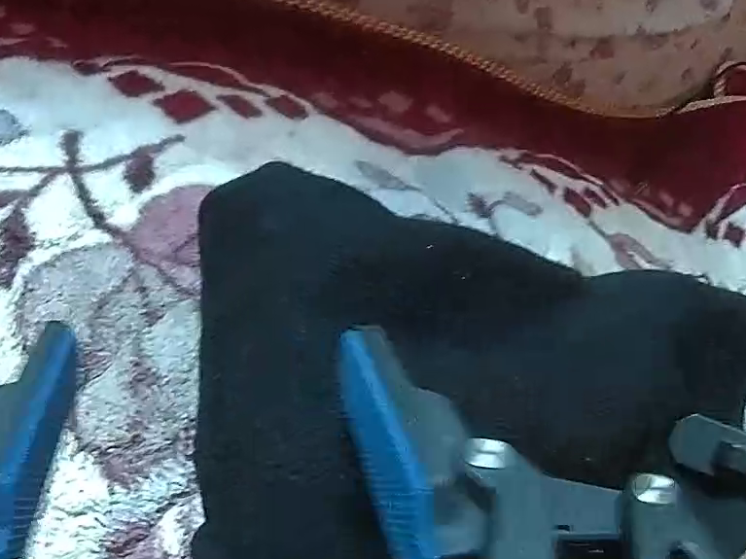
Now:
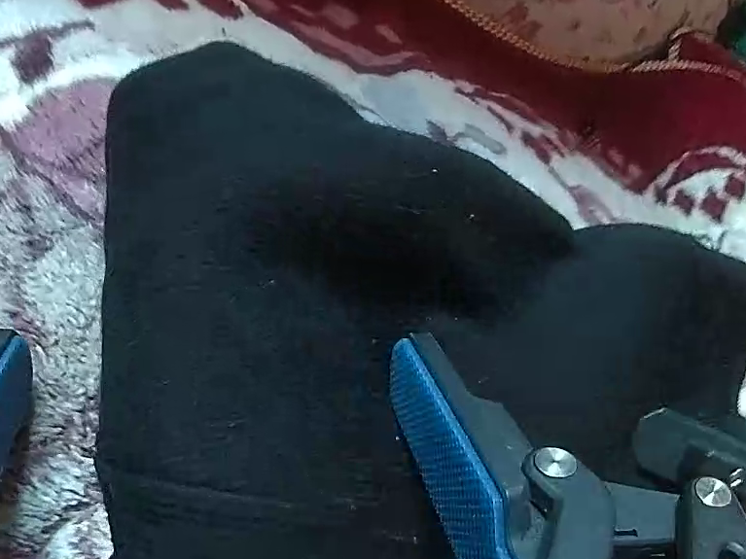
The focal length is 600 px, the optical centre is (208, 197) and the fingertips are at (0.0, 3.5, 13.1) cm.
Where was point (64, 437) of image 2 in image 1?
[173, 447]
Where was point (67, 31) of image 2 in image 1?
[164, 146]
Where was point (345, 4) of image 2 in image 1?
[400, 90]
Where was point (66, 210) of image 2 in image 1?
[172, 289]
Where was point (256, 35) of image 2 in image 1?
[318, 133]
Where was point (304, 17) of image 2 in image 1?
[362, 109]
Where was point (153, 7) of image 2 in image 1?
[232, 117]
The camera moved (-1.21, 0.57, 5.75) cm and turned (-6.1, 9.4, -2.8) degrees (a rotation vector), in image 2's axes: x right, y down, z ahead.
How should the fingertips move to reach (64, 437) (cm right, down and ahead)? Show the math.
In image 1: (173, 447)
Lens distortion: noticeable, but triangulation still works here
Without the rotation = (173, 447) rotated by (6.1, -9.4, 2.8) degrees = (65, 376)
Parallax in y = 376 − 437 = -61 px
Pixels from centre = 376 − 197 = 179 px
Depth = (focal length × move down − pixels from centre × move ahead) / parallax = (600 × 0.57 − 179 × 5.75) / (-61) = (342 − 1029.25) / (-61) = -687.25 / (-61) = 11.3 cm
Right of the camera ≈ -2.9 cm
Down from the camera ≈ 4.9 cm
From the fingertips = (right, down, depth) − fingertips = (-2.9, 4.9, 11.3) − (0.0, 3.5, 13.1) = (-2.9, 1.4, -1.8) cm
Would closing now pinch that exact spot? maybe
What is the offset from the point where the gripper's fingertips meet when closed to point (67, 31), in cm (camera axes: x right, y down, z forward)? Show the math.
In image 1: (164, 146)
Lens distortion: too large to triangulate
Estimated depth ≈ 20.7 cm
Right of the camera ≈ -5.1 cm
Down from the camera ≈ -6.0 cm
From the fingertips = (right, down, depth) − fingertips = (-5.1, -6.0, 20.7) − (0.0, 3.5, 13.1) = (-5.1, -9.5, 7.6) cm
Would closing now pinch that exact spot? no
